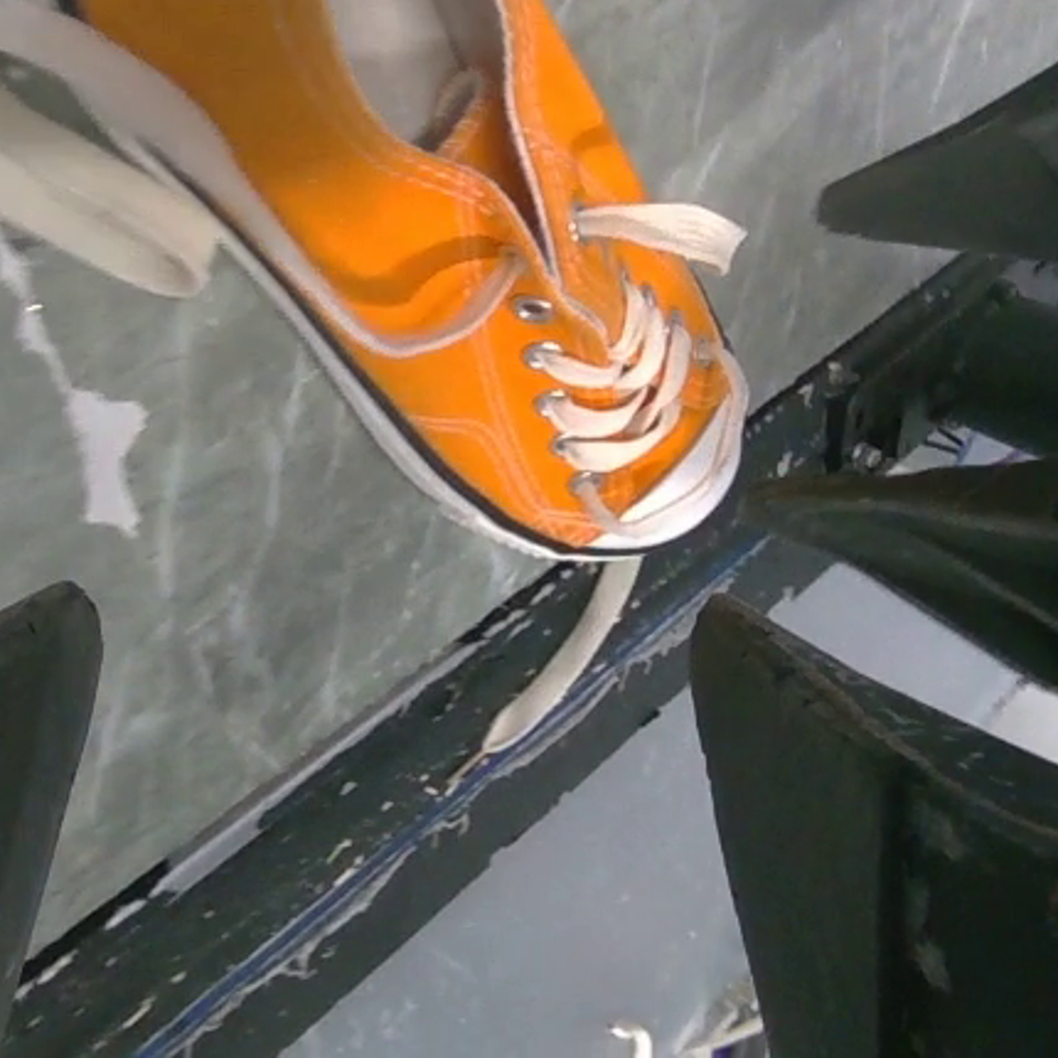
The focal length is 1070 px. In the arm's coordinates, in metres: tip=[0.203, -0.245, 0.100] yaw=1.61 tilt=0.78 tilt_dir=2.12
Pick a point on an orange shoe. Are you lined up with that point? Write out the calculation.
Orange shoe: pixel (316, 60)
Where the gripper would land if lowered vertically: (93, 370)
Offset right in the image ~ 0.024 m
Offset up in the image ~ 0.062 m
Image right, in the arm's axes = (cos(yaw), sin(yaw)) = (cos(1.61), sin(1.61)) = (-0.039, 0.999)
Image up, in the arm's axes = (-sin(yaw), cos(yaw)) = (-0.999, -0.039)
Move = offset right * image right + offset up * image up = 0.024 * (-0.039, 0.999) + 0.062 * (-0.999, -0.039) = (-0.063, 0.022) m
Goal = tip + move = (0.203, -0.245) + (-0.063, 0.022) = (0.140, -0.223) m
Distance to move = sqrt((-0.063)**2 + 0.022**2) = 0.067 m
Lined up (within 0.02 m)? 0.067 >= 0.02, so no
